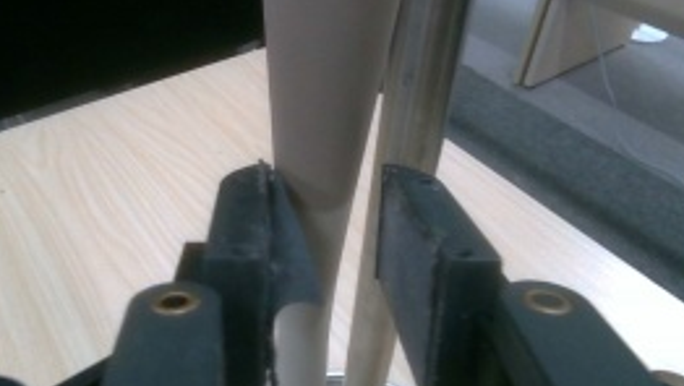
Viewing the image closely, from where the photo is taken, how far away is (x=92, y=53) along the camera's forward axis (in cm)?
67.0

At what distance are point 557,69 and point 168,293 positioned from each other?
2182mm

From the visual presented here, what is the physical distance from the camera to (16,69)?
624mm

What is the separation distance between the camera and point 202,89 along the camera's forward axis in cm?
62.7

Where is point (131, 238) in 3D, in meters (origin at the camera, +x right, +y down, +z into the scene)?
(-0.175, 0.038, 0.456)

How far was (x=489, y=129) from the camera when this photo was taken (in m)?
1.846

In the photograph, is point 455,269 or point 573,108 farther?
point 573,108

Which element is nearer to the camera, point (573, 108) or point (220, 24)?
point (220, 24)

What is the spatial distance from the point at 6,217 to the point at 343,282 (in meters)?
0.292

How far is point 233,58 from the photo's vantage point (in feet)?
2.230

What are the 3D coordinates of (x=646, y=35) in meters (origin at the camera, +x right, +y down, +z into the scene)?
(1.181, -0.621, 2.348)

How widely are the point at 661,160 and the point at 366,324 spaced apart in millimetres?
1838

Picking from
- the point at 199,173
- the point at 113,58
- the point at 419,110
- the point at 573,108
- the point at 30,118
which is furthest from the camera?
the point at 573,108

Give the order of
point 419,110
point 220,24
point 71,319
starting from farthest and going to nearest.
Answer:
point 220,24
point 71,319
point 419,110

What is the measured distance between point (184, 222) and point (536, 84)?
1.804m

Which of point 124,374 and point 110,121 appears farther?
point 110,121

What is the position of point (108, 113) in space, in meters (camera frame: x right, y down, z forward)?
(-0.249, -0.085, 0.578)

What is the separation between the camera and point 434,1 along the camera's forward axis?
13.9 cm

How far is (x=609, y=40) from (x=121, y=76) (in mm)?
1975

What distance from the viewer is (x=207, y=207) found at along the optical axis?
493 mm

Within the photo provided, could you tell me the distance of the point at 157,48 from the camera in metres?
0.719

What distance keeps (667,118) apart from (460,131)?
2.274 ft

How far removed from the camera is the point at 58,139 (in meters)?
0.539
